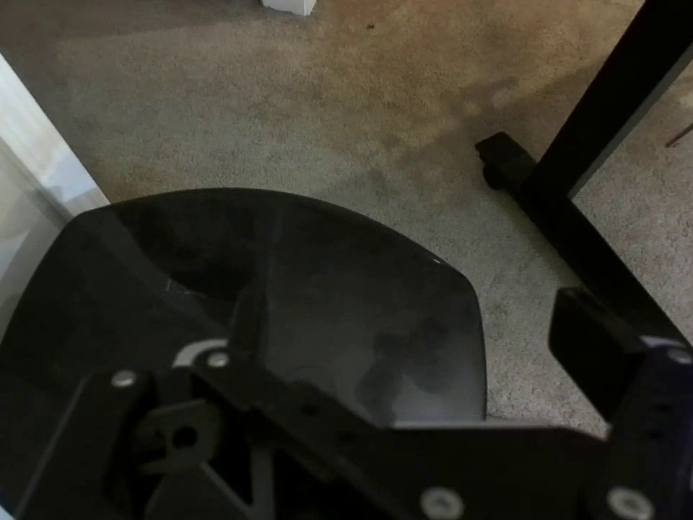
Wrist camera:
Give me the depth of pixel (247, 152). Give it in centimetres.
about 122.0 cm

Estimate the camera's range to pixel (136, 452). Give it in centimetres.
about 9.1 cm

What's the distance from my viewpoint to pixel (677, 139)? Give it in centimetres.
about 131.7 cm

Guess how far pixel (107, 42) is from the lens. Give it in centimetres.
about 136.6 cm

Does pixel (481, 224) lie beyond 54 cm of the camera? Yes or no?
yes

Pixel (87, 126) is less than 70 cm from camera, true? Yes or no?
no

